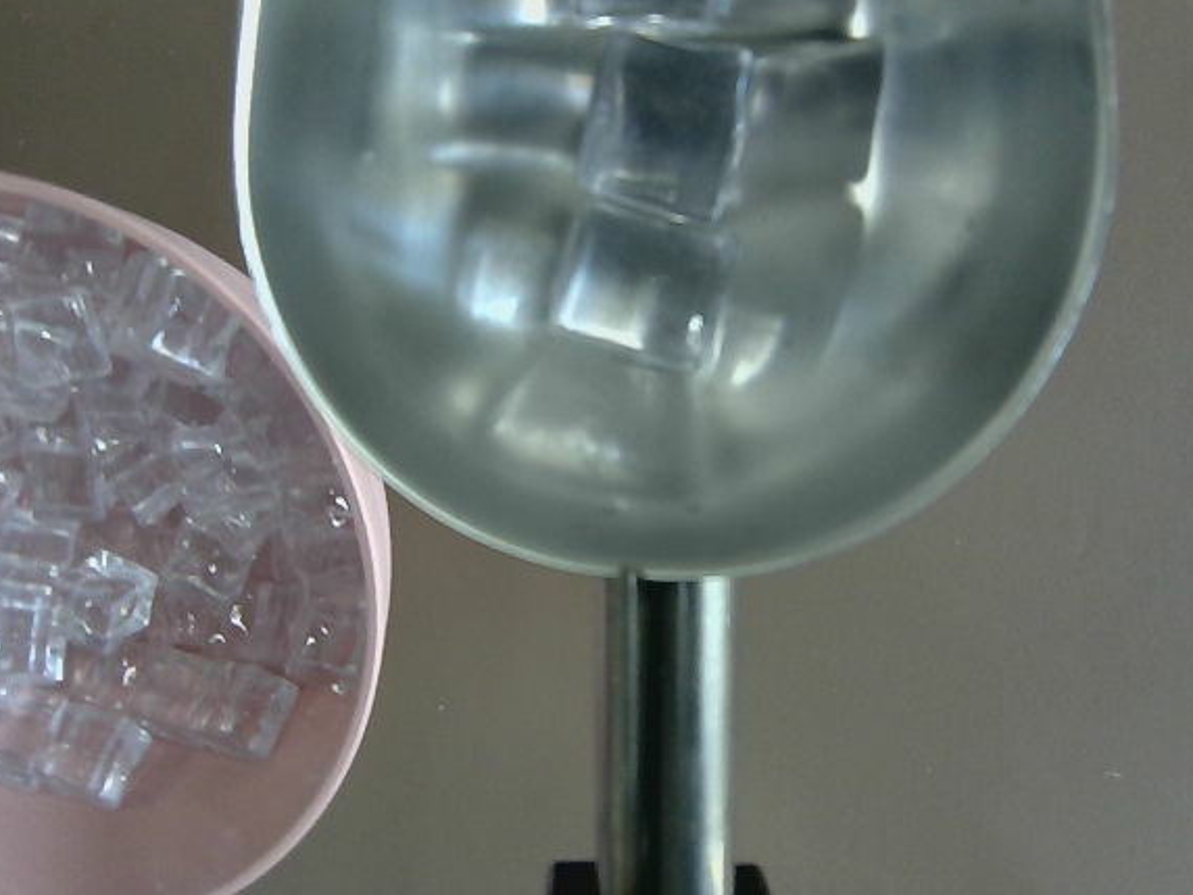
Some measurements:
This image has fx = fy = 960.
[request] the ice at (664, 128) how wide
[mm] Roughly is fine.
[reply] 17 mm
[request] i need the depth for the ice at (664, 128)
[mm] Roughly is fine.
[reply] 111 mm
